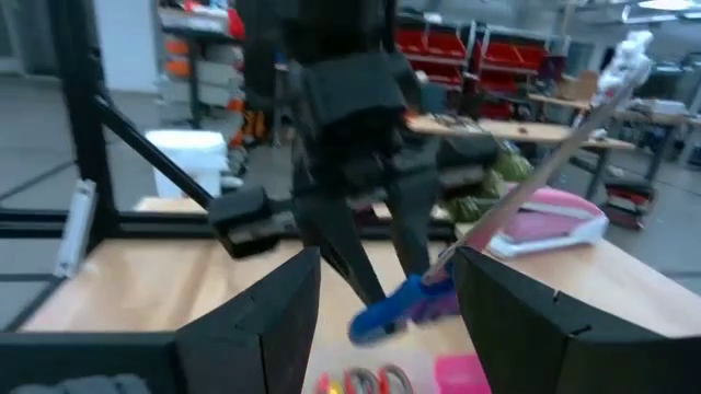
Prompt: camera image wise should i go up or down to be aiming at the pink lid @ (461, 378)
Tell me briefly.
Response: Go down to aim at the pink lid @ (461, 378).

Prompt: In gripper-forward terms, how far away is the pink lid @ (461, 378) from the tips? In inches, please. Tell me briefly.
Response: About 8.2 inches along the axis.

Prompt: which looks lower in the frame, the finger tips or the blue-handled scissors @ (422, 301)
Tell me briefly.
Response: In the frame, the blue-handled scissors @ (422, 301) appears lower than the finger tips.

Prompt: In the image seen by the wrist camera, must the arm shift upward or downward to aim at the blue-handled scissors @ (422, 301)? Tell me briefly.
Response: That's a move down.

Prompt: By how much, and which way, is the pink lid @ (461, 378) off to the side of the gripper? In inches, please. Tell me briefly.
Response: Roughly 4.5 inches to the right.

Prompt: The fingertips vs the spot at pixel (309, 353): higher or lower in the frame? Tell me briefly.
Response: In the frame, the fingertips appear higher than the spot at pixel (309, 353).

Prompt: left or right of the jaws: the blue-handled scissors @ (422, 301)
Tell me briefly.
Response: Right, no doubt.

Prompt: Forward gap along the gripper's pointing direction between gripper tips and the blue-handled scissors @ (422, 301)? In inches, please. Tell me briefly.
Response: Approximately 1.3 inches.

